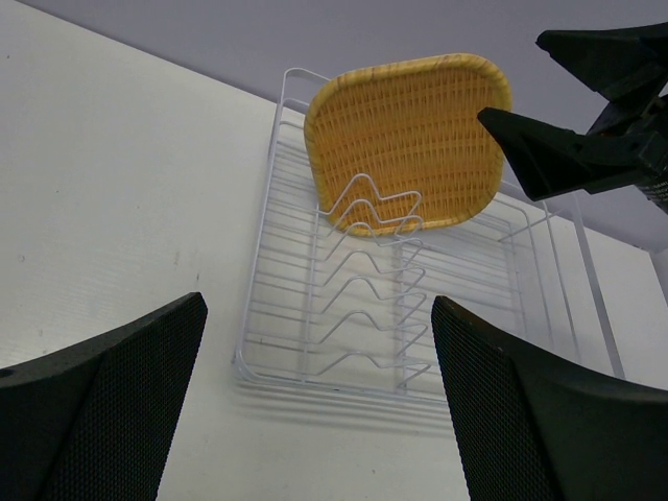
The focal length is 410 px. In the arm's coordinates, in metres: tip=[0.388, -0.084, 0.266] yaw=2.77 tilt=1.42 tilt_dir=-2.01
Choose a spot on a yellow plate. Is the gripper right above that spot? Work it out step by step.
Yellow plate: at (398, 122)
Going straight down, the gripper lands at: (205, 406)
Error right in the picture ≈ 0.122 m
Error up in the picture ≈ 0.257 m
Picture right, in the arm's axes = (cos(yaw), sin(yaw)) = (cos(2.77), sin(2.77)) = (-0.932, 0.363)
Picture up, in the arm's axes = (-sin(yaw), cos(yaw)) = (-0.363, -0.932)
Move = error right · picture right + error up · picture up = 0.122 · (-0.932, 0.363) + 0.257 · (-0.363, -0.932) = (-0.207, -0.195) m
Target = tip + move = (0.388, -0.084) + (-0.207, -0.195) = (0.181, -0.279) m
Distance to move = √((-0.207)² + (-0.195)²) = 0.284 m
Lined up (within 0.02 m)? 0.284 ≥ 0.02, so no
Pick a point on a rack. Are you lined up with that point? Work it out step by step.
Rack: at (339, 302)
Going straight down, the gripper lands at: (205, 406)
Error right in the picture ≈ 0.123 m
Error up in the picture ≈ 0.118 m
Picture right, in the arm's axes = (cos(yaw), sin(yaw)) = (cos(2.77), sin(2.77)) = (-0.932, 0.363)
Picture up, in the arm's axes = (-sin(yaw), cos(yaw)) = (-0.363, -0.932)
Move = error right · picture right + error up · picture up = 0.123 · (-0.932, 0.363) + 0.118 · (-0.363, -0.932) = (-0.157, -0.065) m
Target = tip + move = (0.388, -0.084) + (-0.157, -0.065) = (0.231, -0.149) m
Distance to move = √((-0.157)² + (-0.065)²) = 0.170 m
Lined up (within 0.02 m)? 0.170 ≥ 0.02, so no
